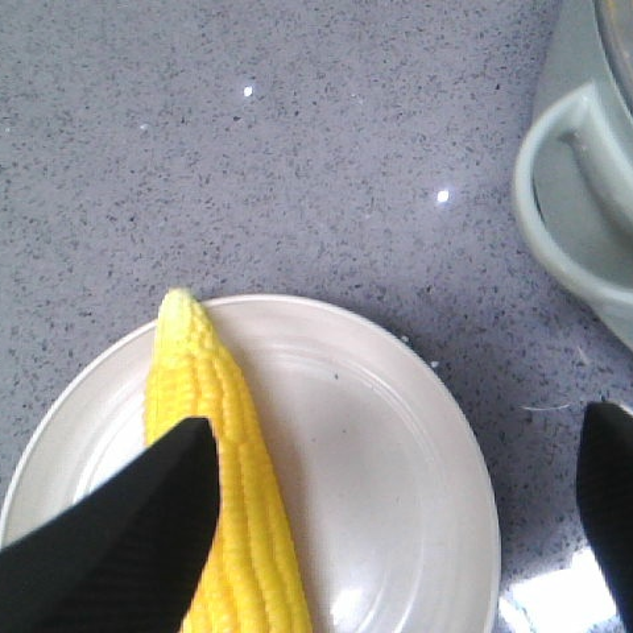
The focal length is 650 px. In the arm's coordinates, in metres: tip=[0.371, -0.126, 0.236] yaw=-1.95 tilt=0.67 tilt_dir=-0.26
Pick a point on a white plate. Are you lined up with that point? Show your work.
White plate: at (388, 488)
Where the gripper would land if lowered straight down: (426, 464)
Offset right in the image ≈ -0.017 m
Offset up in the image ≈ -0.010 m
Image right, in the arm's axes = (cos(yaw), sin(yaw)) = (cos(-1.95), sin(-1.95)) = (-0.370, -0.929)
Image up, in the arm's axes = (-sin(yaw), cos(yaw)) = (0.929, -0.370)
Move = offset right · image right + offset up · image up = -0.017 · (-0.370, -0.929) + (-0.010) · (0.929, -0.370) = (-0.003, 0.019) m
New position = tip + move = (0.371, -0.126) + (-0.003, 0.019) = (0.368, -0.107) m
Distance to move = √((-0.003)² + 0.019²) = 0.019 m
Lined up (within 0.02 m)? 0.019 < 0.02, so yes
